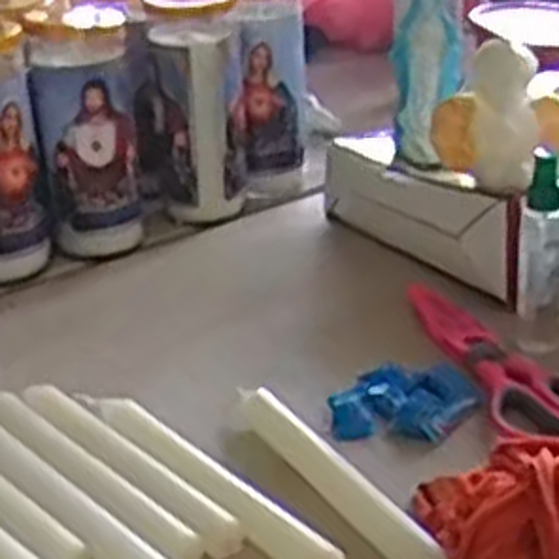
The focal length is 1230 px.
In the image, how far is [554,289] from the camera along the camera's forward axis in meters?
0.809

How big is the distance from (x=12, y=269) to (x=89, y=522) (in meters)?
0.359

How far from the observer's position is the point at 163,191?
104.9cm

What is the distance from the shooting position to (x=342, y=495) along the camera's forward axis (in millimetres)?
660

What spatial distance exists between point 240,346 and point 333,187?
23.9 centimetres

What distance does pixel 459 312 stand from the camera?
851 mm

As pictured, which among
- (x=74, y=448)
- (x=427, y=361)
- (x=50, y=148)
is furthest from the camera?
(x=50, y=148)

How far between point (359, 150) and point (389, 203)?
90 mm

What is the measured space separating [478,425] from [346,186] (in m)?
0.322

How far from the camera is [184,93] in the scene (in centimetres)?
100.8

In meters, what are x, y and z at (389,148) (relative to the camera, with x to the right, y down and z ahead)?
(0.090, -0.107, 1.002)

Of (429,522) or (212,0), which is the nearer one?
(429,522)

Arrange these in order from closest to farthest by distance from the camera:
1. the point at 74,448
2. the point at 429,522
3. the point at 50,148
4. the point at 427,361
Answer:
the point at 429,522
the point at 74,448
the point at 427,361
the point at 50,148

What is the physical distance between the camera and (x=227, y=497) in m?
0.649

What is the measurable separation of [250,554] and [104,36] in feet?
1.554

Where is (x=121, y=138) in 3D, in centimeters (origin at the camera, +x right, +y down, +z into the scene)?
(-12.2, -10.9, 97.1)

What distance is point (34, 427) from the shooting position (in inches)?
28.59

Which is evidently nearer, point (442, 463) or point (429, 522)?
point (429, 522)

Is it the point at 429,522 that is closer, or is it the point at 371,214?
the point at 429,522

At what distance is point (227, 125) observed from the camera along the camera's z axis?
3.437 ft

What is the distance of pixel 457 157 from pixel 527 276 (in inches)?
6.30

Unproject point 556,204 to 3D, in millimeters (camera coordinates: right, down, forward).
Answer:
(176, -48, 777)

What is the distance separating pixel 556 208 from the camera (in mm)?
780
